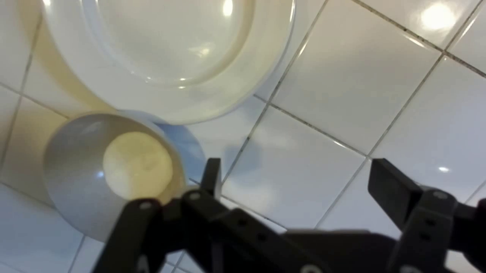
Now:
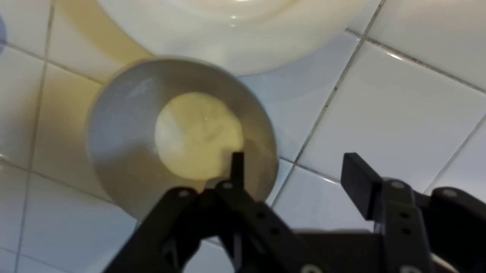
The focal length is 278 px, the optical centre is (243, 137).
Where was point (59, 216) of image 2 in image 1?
[18, 221]
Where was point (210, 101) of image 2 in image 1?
[150, 139]
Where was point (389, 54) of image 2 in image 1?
[288, 116]
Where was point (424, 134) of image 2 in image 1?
[315, 178]
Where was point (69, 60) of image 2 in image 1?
[40, 96]
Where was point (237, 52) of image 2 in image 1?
[170, 106]
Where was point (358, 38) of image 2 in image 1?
[264, 103]
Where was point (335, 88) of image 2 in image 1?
[248, 138]
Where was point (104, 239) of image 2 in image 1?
[56, 244]
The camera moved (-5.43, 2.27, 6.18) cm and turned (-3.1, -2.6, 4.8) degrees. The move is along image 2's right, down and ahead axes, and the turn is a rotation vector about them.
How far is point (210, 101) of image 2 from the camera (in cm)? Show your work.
Match in image 1: (150, 139)
Lens distortion: small
With the camera's turn undone = (150, 139) rotated by (3.1, 2.6, -4.8) degrees = (164, 131)
Parallax in x = 164 - 210 = -46 px
Pixels from centre = 164 - 243 = -79 px
Depth = (focal length · move right - pixels from centre · move ahead) / parallax = (278 · (-5.43) - (-79) · 6.18) / (-46) = (-1509.54 - (-488.22)) / (-46) = -1021.32 / (-46) = 22.2 cm
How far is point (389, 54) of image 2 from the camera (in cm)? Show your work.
Match in image 1: (288, 116)
Lens distortion: small
With the camera's turn undone = (288, 116) rotated by (3.1, 2.6, -4.8) degrees = (299, 96)
Parallax in x = 299 - 389 = -90 px
Pixels from centre = 299 - 243 = 56 px
Depth = (focal length · move right - pixels from centre · move ahead) / parallax = (278 · (-5.43) - 56 · 6.18) / (-90) = (-1509.54 - 346.08) / (-90) = -1855.62 / (-90) = 20.6 cm
